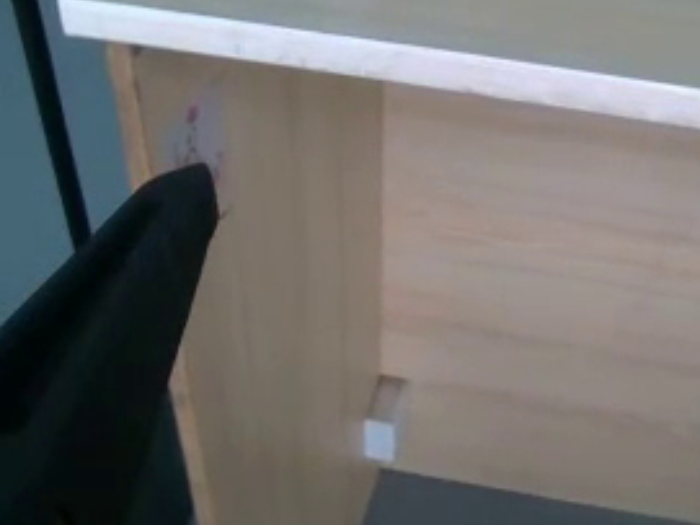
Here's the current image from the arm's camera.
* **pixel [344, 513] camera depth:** 114.9 cm.
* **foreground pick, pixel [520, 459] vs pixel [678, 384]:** Pixel [678, 384].
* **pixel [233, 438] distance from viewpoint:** 69.2 cm.
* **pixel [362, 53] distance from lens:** 36.3 cm.
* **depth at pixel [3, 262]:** 167.2 cm.
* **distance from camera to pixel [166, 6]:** 38.6 cm.
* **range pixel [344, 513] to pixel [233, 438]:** 50.4 cm.
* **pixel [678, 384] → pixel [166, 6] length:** 91.1 cm.
